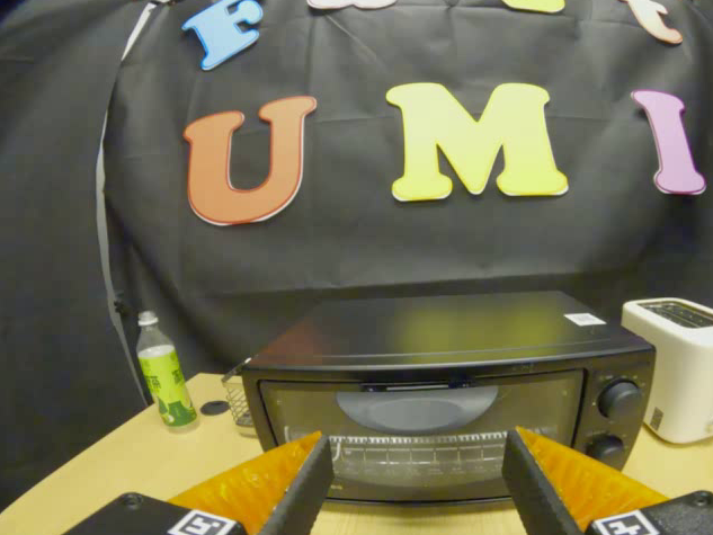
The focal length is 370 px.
pixel (275, 433) further than 20 centimetres from cam
Answer in JSON.

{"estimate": true}

How much farther off is the bottle seen at (163, 373) than the black toaster oven seen at (448, 397) (centimeters)? Answer in JSON.

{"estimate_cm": 23.8}

Pixel (166, 421) further away than the white toaster seen at (692, 366)? Answer in JSON.

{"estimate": true}

Work out how far pixel (398, 311) is from the camera's viewpoint. [centimeters] Answer in JSON.

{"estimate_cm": 38.2}

How far into the scene is pixel (483, 103), counting from the camera (centimeters)? Answer in JSON.

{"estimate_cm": 66.9}

